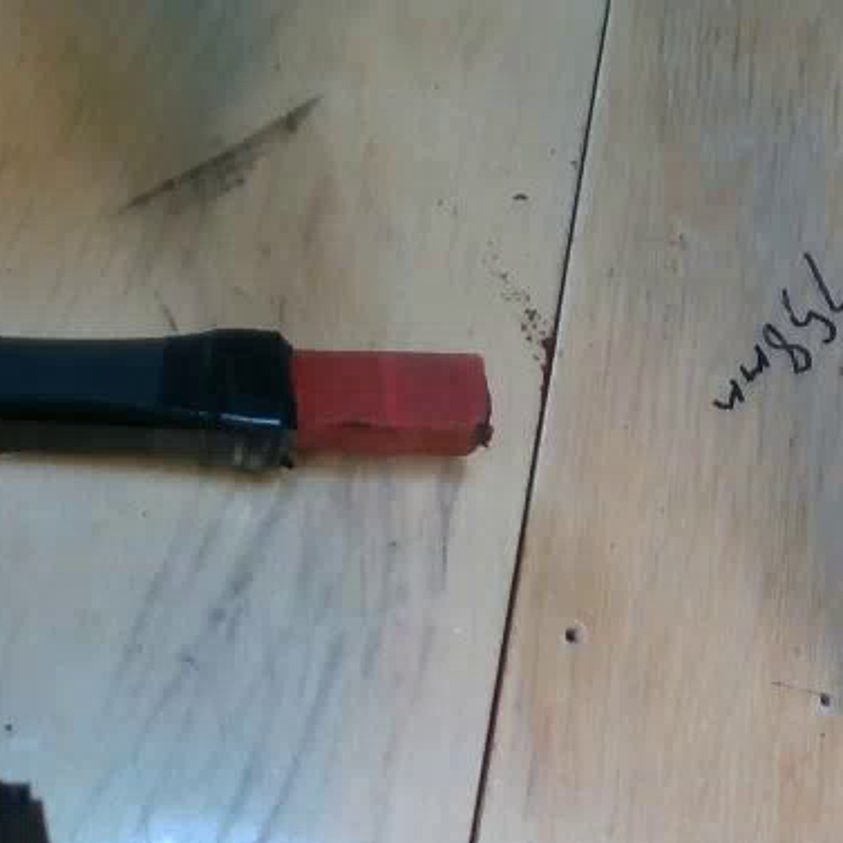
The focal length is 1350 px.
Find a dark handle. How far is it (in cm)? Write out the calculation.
Location: (204, 396)
Edge pixels: (124, 341), (124, 452)
Span in the image = 452 - 341 = 111 px
Real span ≈ 2.5 cm
Depth = focal length × real span / span in the image = 1350 × 2.5 / 111 = 30.4 cm
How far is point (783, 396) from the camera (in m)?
0.385
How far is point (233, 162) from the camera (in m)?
0.359
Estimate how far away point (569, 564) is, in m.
0.344
